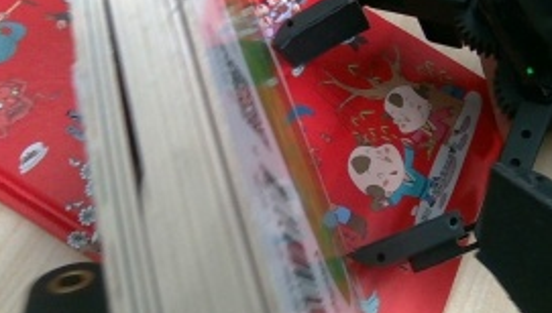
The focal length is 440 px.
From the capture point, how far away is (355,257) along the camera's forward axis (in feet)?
0.506

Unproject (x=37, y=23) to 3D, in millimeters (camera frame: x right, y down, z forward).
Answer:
(-98, -55, 192)

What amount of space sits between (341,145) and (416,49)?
76 mm

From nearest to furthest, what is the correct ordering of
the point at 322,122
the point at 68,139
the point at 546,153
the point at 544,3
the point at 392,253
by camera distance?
the point at 544,3, the point at 392,253, the point at 68,139, the point at 322,122, the point at 546,153

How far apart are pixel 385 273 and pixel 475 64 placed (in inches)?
5.50

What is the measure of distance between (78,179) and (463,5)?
6.01 inches

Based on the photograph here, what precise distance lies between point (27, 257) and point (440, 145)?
173 mm

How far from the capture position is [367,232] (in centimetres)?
17.5

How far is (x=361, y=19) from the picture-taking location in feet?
0.614

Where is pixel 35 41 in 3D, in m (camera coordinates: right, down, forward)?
(-0.097, -0.047, 0.188)

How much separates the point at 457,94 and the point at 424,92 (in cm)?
1.9

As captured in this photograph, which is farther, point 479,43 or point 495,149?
point 495,149

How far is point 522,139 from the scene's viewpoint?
136 mm

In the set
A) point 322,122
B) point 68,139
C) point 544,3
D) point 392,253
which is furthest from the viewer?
point 322,122

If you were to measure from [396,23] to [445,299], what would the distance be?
5.69 inches

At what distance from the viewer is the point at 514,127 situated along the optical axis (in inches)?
5.42

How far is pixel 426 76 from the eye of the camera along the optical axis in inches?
8.63

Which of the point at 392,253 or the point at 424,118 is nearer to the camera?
the point at 392,253

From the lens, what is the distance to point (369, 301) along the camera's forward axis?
0.163 metres

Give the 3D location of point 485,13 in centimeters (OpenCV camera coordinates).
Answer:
(7.3, -5.0, 14.8)

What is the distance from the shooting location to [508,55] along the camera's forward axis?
14.4cm

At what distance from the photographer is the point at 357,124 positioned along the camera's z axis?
7.77 inches
